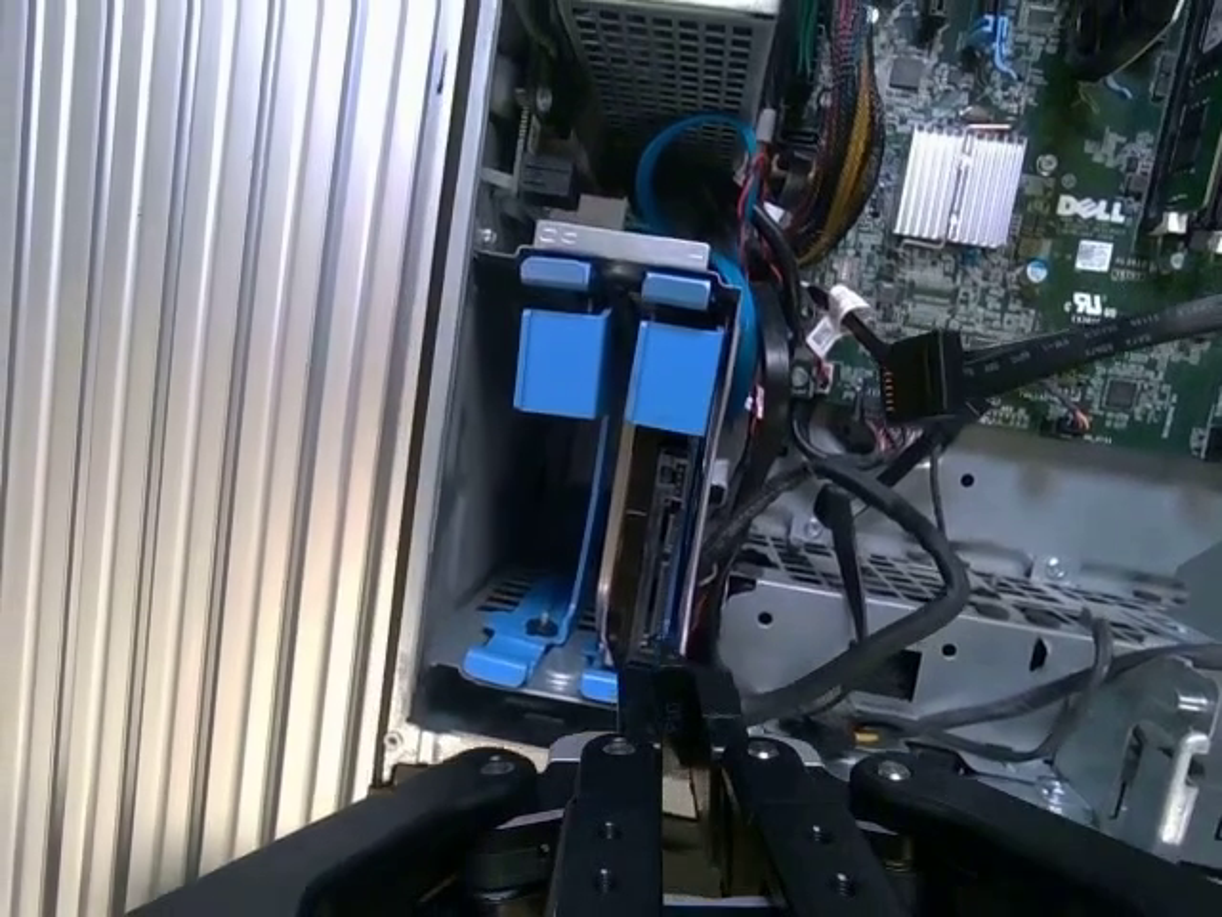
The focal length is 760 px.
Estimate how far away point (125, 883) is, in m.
0.394
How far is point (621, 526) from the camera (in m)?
0.201
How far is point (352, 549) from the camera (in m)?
0.366
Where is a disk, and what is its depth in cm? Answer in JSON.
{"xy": [659, 507], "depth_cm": 19.8}
